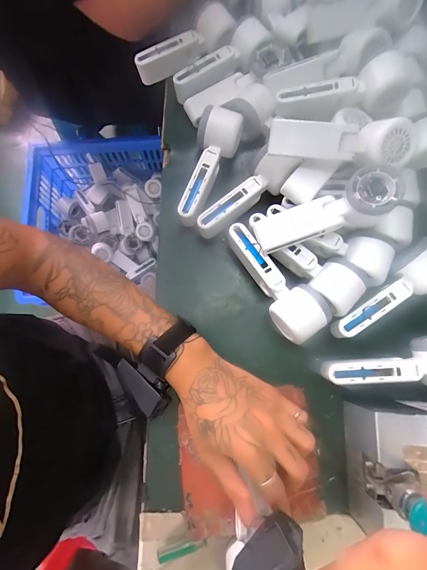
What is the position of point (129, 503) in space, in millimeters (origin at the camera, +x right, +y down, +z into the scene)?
(-131, 339, 441)

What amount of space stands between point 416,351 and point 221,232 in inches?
10.97

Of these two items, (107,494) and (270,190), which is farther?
(107,494)

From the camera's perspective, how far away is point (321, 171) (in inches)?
13.79

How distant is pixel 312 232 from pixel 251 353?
173 mm

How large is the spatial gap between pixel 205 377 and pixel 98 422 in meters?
0.249

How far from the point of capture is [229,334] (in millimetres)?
381

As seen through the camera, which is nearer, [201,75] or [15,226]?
[15,226]

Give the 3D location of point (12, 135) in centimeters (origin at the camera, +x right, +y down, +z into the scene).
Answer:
(-81.2, -60.4, 114.8)

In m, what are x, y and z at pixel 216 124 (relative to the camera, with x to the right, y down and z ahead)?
(0.004, -0.211, 0.375)

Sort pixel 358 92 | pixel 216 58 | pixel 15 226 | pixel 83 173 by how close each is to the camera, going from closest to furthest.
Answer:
pixel 15 226 < pixel 358 92 < pixel 216 58 < pixel 83 173

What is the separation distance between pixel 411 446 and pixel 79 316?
0.356 metres

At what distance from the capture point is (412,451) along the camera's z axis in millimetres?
266

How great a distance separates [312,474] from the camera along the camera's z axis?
0.299 metres

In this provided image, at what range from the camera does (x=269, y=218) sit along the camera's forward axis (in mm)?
346

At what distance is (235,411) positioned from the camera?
261mm

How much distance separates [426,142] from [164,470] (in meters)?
0.529

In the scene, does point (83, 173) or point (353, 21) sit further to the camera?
point (83, 173)

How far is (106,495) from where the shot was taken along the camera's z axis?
0.442 metres

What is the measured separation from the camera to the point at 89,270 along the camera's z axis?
12.23 inches

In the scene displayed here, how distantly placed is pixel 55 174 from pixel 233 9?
635 millimetres

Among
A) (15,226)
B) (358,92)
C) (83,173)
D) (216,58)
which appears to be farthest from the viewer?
(83,173)

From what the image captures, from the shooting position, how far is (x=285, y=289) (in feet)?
1.143
